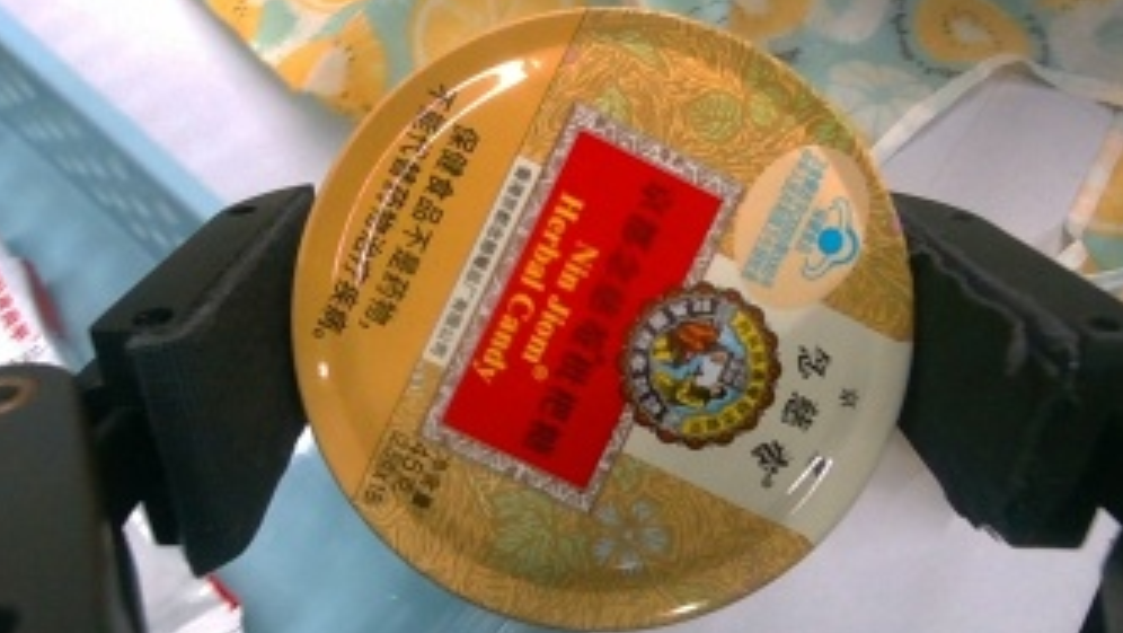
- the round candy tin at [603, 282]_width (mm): 65
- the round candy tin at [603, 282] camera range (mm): 77
